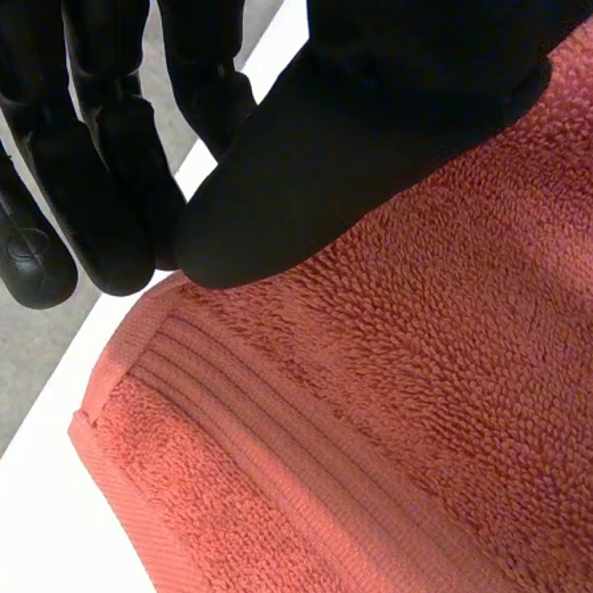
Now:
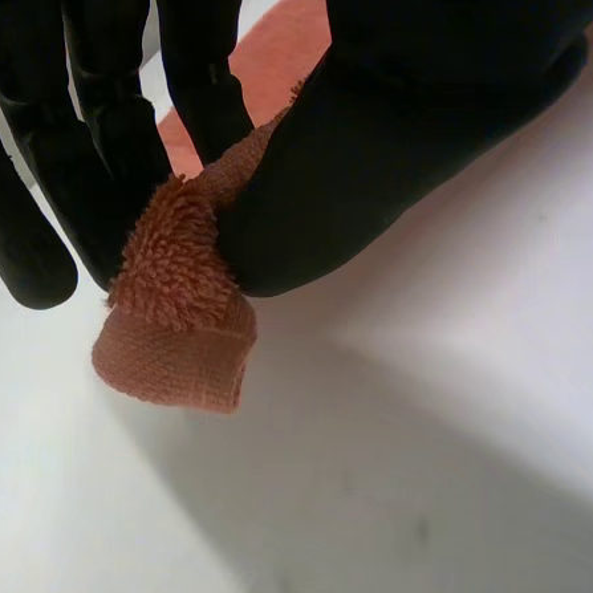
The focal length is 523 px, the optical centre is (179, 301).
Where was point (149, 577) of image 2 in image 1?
out of view
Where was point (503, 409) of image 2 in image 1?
out of view
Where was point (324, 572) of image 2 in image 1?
out of view
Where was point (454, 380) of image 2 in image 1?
out of view
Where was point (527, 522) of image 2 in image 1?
out of view
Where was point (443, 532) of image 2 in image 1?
out of view
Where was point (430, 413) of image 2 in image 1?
out of view
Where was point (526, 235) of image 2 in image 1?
out of view
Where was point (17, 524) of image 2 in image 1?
out of view
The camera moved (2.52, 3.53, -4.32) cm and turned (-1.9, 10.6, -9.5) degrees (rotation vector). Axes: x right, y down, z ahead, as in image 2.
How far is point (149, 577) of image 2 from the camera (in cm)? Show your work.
In image 1: out of view, so can't triangulate
Estimated depth: about 16.7 cm
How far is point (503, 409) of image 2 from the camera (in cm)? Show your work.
In image 1: out of view, so can't triangulate
Estimated depth: about 13.2 cm
